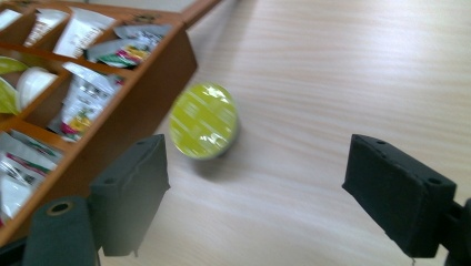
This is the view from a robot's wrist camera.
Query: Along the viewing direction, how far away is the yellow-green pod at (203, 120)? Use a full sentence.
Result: The estimated depth of the yellow-green pod at (203, 120) from the camera is 17.0cm.
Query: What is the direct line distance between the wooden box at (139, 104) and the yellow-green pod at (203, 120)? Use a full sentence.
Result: The actual distance between the wooden box at (139, 104) and the yellow-green pod at (203, 120) is close to 5.2cm.
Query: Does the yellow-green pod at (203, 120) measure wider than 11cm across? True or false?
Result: False
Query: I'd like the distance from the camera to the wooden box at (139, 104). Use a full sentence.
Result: The image puts the wooden box at (139, 104) at a depth of 18.1cm.
